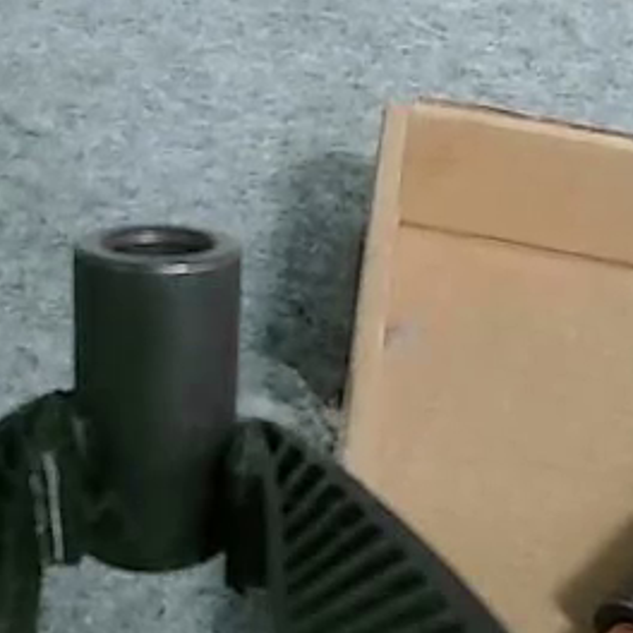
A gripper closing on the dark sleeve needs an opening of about two centimetres.
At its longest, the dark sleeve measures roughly four centimetres.
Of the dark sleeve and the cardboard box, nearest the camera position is the dark sleeve.
